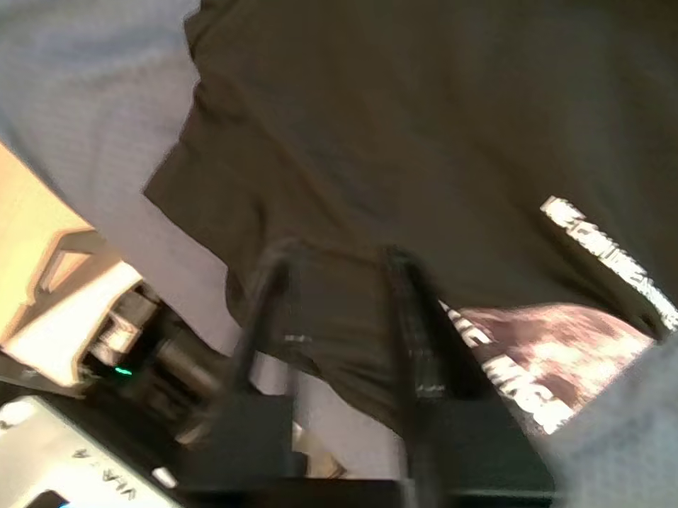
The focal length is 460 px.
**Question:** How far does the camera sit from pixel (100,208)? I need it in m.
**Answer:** 0.267

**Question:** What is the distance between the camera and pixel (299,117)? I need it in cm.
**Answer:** 21.9

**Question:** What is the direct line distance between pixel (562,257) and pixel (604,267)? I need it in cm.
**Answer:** 1.8

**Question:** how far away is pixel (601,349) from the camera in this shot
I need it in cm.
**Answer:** 22.6

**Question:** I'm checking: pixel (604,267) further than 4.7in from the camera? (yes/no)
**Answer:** yes

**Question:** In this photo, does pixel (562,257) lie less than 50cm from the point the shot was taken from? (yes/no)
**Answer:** yes

